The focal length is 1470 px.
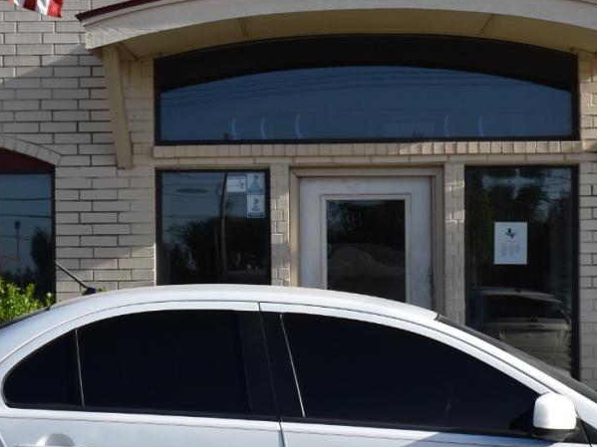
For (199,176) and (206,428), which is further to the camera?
(199,176)

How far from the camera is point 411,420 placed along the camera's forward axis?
5.60 meters

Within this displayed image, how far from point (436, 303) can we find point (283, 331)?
17.5 feet

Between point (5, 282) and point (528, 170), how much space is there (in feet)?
13.3

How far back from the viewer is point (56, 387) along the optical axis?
222 inches

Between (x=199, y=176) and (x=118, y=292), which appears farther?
(x=199, y=176)

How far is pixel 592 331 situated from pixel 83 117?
4141 mm

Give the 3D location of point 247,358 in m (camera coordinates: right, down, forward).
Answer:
(-0.20, 0.53, 5.69)

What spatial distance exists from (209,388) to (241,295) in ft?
1.39

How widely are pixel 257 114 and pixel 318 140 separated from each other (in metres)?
0.51

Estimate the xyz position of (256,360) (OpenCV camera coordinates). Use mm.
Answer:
(-162, 533, 5687)

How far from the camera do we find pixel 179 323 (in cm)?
578

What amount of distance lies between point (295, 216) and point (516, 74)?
1.99 meters

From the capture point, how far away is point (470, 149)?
11.0 meters

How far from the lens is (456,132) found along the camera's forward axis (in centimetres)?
1110

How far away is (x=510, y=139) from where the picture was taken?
11.1 metres

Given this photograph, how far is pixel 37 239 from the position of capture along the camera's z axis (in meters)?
11.2

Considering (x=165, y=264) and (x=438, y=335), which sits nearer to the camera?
(x=438, y=335)

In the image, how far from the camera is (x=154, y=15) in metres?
10.1

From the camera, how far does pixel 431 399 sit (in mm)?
5633

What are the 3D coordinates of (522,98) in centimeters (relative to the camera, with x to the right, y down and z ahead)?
(170, -95, 1120)
